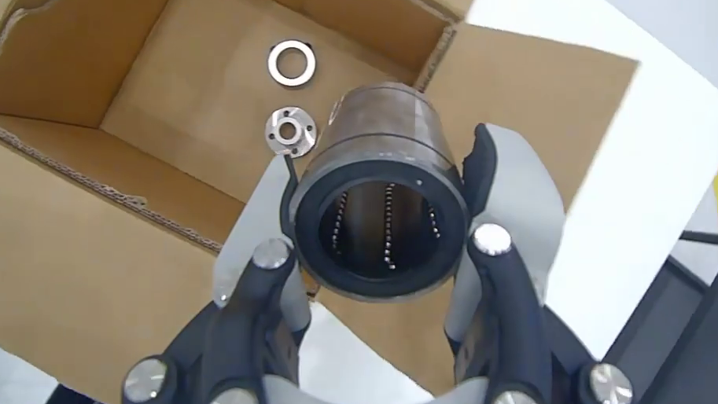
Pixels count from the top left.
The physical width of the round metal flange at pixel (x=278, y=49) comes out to 5.2 centimeters.
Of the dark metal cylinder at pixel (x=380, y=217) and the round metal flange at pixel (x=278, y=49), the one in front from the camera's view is the dark metal cylinder.
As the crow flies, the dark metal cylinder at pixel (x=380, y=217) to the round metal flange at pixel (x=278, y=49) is 34.6 centimeters.
